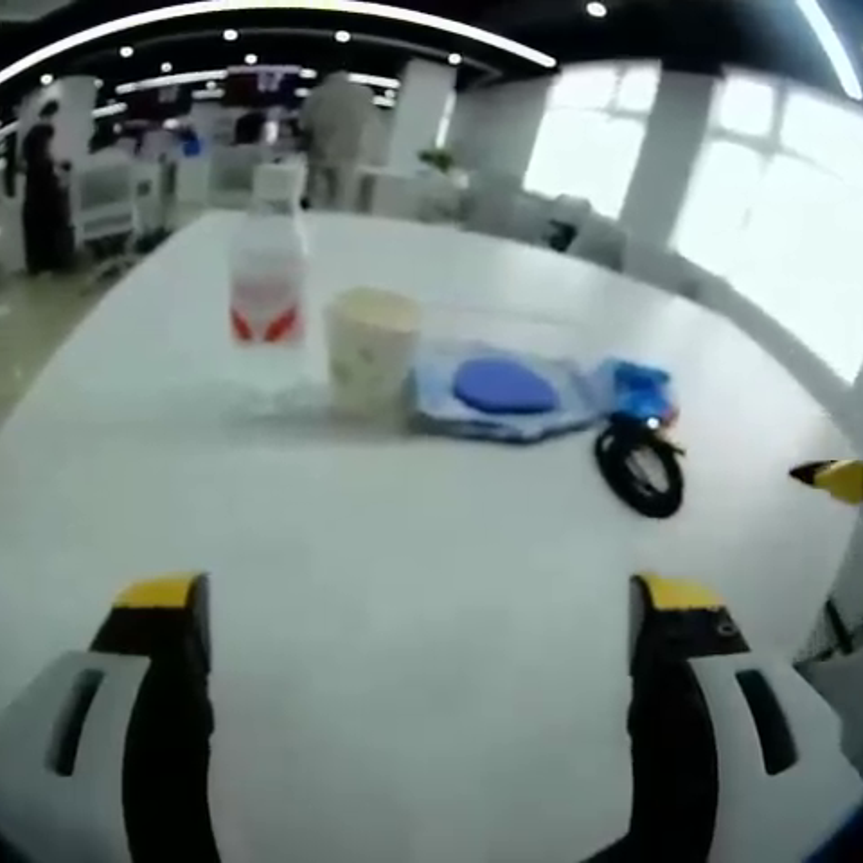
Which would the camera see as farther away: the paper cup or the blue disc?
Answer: blue disc
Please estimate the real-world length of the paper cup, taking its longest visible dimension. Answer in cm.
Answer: 9.5
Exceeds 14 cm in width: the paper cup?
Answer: No.
